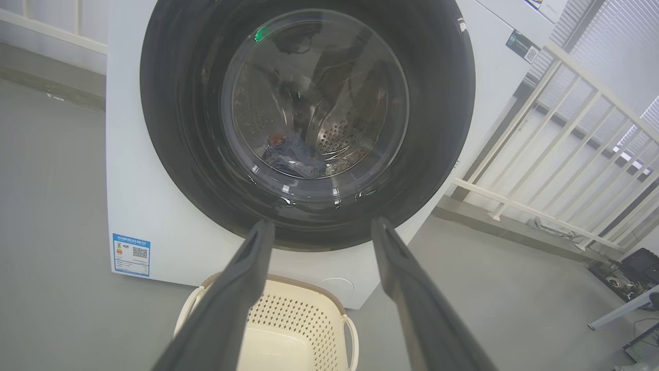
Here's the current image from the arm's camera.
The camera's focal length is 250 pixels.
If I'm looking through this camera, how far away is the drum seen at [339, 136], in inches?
17.2 in
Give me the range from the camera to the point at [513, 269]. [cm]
133.8 cm
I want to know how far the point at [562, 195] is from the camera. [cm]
174.6 cm
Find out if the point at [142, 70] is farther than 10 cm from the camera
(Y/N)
Y
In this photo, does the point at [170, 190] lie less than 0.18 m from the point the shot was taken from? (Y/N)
N
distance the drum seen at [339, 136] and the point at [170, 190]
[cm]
30.1 cm
